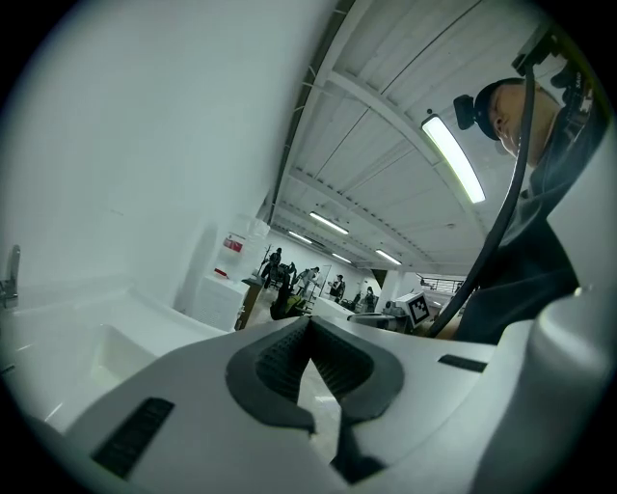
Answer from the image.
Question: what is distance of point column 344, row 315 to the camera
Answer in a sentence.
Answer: The distance between the lens and point column 344, row 315 is 3.33 meters.

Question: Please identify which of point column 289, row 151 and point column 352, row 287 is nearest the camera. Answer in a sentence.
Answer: Looking at point column 289, row 151 and point column 352, row 287, the camera sits closer to point column 289, row 151.

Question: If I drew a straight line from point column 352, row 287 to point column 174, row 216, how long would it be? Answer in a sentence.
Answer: The distance of point column 352, row 287 from point column 174, row 216 is about 5.49 meters.

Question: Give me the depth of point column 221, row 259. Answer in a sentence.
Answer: The depth at point column 221, row 259 is 0.88 meters.

